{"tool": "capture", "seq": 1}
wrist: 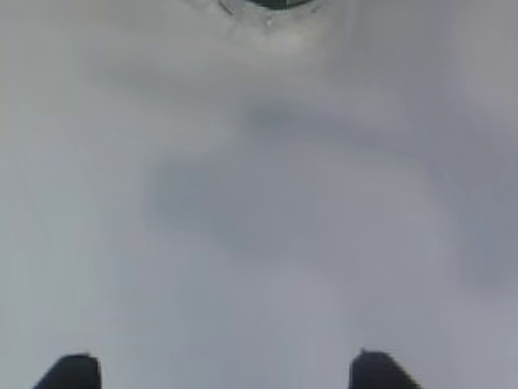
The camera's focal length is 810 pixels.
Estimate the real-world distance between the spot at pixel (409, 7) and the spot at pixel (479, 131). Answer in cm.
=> 6.6
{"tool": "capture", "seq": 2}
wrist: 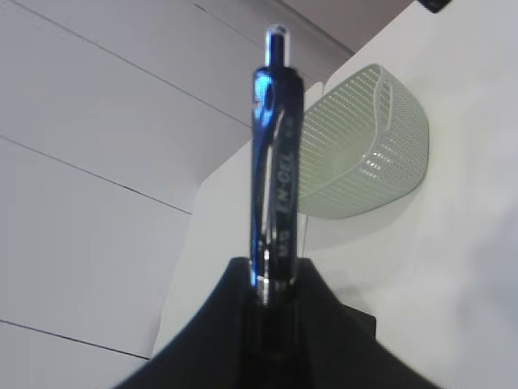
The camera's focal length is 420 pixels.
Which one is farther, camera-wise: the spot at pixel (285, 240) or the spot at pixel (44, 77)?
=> spot at pixel (44, 77)
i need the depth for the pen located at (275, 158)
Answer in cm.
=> 8.8
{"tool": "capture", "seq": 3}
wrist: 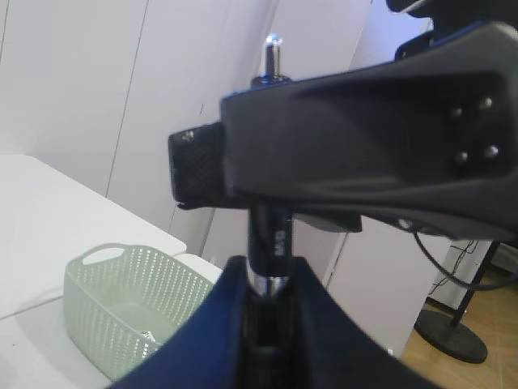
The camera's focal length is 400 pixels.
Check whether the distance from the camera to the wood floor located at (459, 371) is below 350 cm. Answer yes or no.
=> yes
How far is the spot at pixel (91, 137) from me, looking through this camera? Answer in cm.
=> 118.6
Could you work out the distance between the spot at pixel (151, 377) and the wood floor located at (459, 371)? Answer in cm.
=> 252.7
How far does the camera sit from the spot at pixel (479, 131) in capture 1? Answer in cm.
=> 37.0
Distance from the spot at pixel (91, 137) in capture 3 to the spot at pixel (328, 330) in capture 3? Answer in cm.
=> 122.8
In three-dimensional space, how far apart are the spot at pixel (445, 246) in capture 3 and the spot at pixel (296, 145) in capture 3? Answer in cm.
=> 176.9
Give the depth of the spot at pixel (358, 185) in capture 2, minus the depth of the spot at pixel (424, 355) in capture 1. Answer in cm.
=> 12.6
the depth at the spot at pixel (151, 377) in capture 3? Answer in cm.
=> 6.4
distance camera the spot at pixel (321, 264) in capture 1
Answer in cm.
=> 34.2
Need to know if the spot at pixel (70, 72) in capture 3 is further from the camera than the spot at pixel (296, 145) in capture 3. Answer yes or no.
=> yes
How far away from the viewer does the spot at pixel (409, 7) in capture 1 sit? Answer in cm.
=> 38.3
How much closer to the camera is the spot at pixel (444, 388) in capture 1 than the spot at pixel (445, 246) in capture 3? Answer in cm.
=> 132.2
